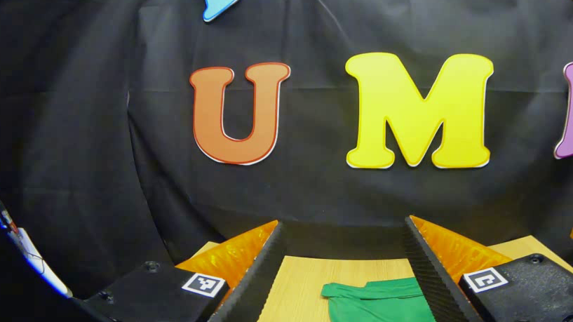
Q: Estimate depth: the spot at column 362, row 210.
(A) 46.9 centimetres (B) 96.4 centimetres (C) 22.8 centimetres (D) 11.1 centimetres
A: (A) 46.9 centimetres
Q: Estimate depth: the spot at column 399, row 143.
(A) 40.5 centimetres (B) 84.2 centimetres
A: (A) 40.5 centimetres
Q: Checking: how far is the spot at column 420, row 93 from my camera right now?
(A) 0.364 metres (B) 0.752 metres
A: (A) 0.364 metres
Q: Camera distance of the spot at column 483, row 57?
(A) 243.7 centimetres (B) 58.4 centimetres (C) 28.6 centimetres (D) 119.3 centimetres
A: (C) 28.6 centimetres
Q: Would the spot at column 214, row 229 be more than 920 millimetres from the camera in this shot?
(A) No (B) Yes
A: (A) No
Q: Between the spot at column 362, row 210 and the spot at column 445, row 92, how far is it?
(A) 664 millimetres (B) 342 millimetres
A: (B) 342 millimetres
